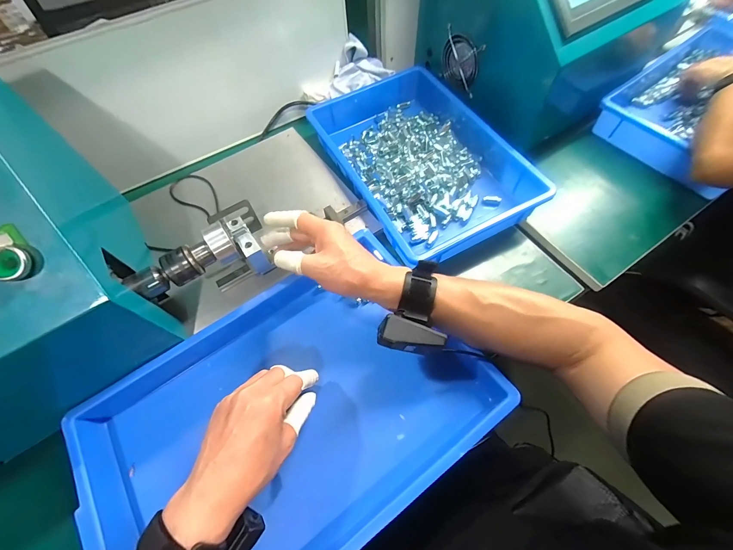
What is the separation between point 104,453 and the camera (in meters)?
0.364

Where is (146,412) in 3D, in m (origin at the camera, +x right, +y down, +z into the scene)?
(-0.268, 0.168, 0.391)

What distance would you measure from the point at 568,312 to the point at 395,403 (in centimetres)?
21.6

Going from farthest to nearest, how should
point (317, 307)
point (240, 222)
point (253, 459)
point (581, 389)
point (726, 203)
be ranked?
1. point (726, 203)
2. point (317, 307)
3. point (240, 222)
4. point (581, 389)
5. point (253, 459)

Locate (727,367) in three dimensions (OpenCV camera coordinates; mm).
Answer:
(866, 223, 771)

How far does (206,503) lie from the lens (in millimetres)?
253

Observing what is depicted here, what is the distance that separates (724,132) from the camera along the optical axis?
1.389 feet

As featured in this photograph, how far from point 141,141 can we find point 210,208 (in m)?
0.157

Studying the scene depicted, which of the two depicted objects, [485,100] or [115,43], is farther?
[485,100]

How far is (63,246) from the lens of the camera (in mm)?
280

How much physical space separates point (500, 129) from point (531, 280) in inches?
10.97

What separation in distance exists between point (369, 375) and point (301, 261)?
0.166m

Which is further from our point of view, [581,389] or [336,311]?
[336,311]

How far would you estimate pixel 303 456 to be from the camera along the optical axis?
366mm

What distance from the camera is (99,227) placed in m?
0.527

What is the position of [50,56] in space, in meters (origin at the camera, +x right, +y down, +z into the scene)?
(-0.398, -0.275, 0.405)

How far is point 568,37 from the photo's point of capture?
410mm

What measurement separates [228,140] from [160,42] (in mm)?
163

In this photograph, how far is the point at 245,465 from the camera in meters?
0.269

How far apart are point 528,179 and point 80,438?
2.153ft

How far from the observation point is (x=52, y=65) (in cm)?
40.9

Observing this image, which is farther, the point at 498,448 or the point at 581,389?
the point at 498,448

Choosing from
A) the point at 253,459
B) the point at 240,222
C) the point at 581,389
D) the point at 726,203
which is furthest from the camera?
the point at 726,203
